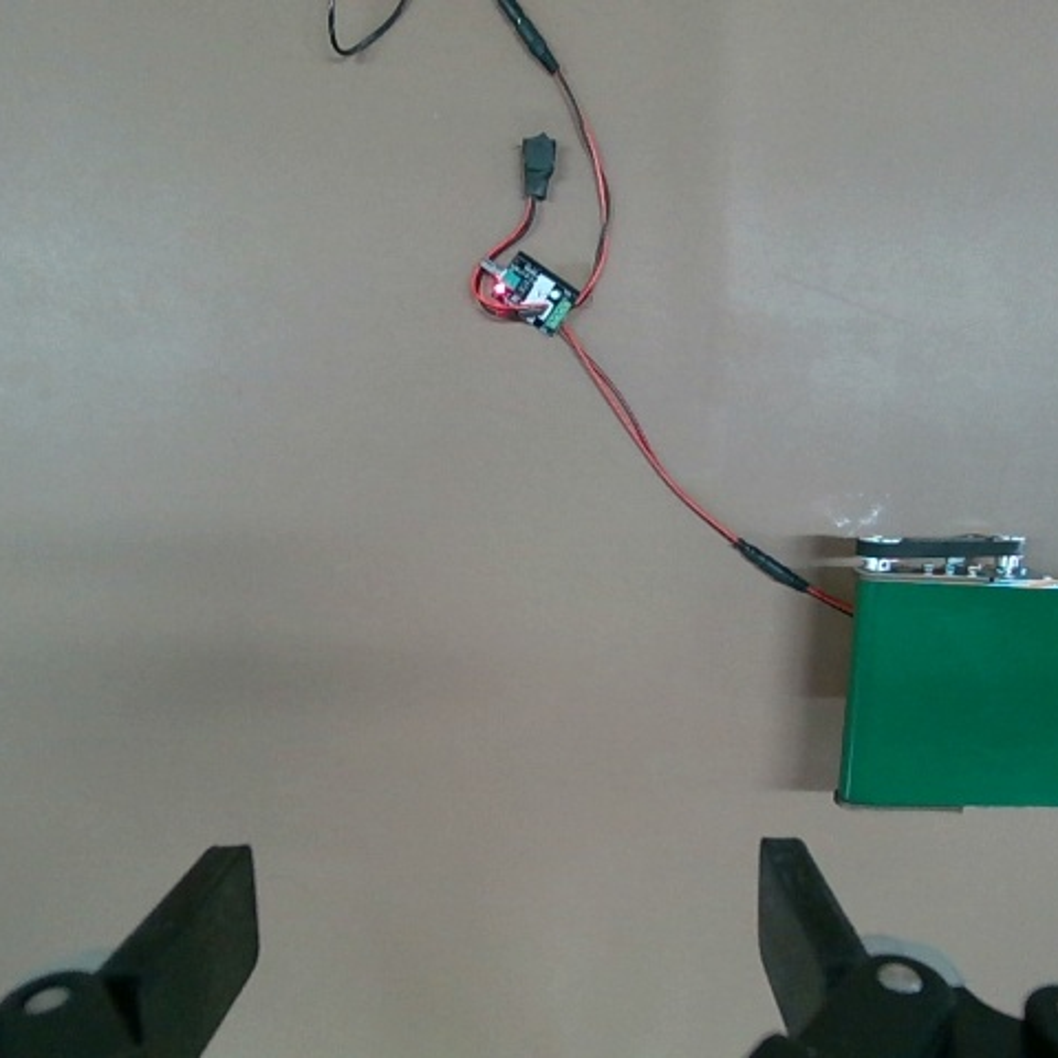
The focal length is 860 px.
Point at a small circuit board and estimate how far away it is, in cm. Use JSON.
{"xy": [527, 285], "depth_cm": 55.6}
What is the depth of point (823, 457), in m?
0.591
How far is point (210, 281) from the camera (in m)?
0.565
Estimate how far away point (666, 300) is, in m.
0.573
